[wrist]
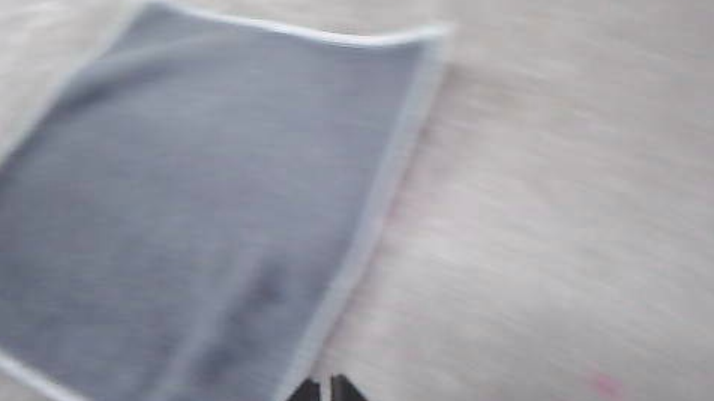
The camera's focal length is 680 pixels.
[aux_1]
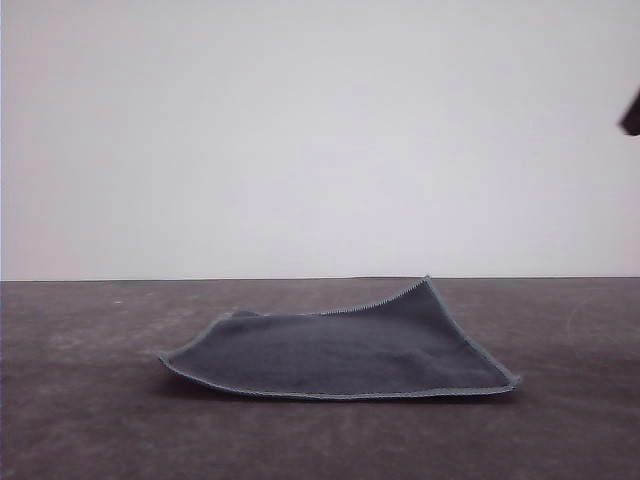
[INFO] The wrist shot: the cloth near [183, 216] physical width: 257 millimetres
